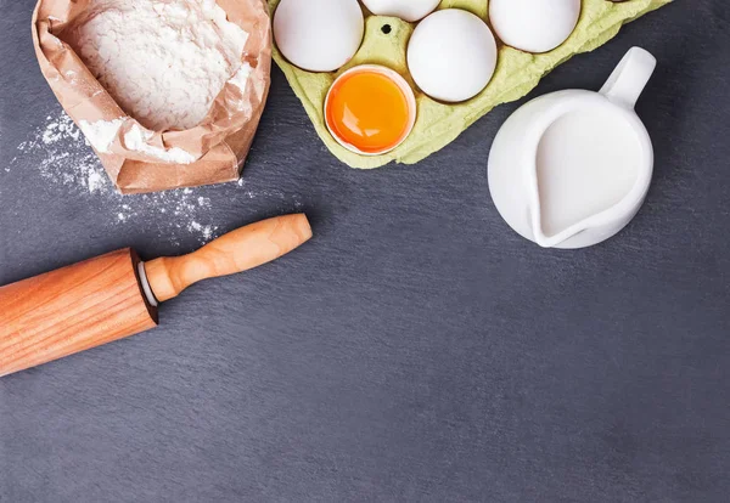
**Question:** Let's figure out how wide the white ceramic pitcher at pixel 574,162 is.
(A) 40 mm
(B) 75 mm
**Answer:** B

**Question:** Measure the pitcher handle at pixel 629,78 to the orange egg yolk at pixel 368,112, straight line.
(A) 126 mm
(B) 58 mm
**Answer:** A

**Question:** The wooden handle at pixel 228,254 — how long is it?
(A) 87 mm
(B) 148 mm
(C) 433 mm
(D) 253 mm
**Answer:** A

